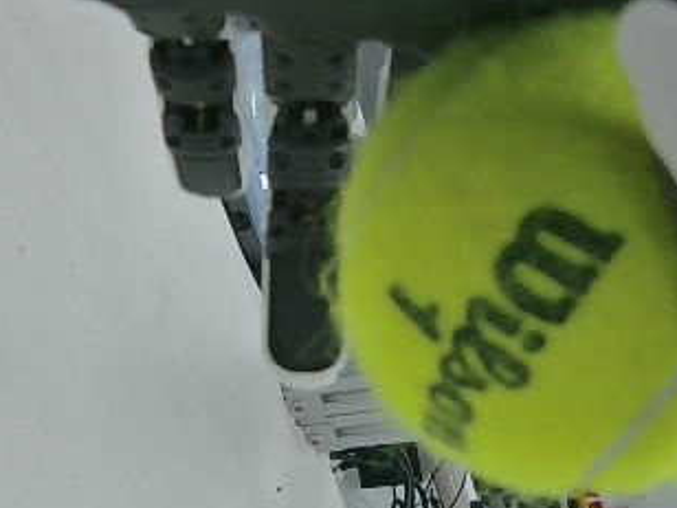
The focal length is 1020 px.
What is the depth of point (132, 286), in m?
0.512
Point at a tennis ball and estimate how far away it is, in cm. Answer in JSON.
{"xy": [544, 262], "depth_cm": 10.1}
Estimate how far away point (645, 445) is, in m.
0.111
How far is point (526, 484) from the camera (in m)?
0.117
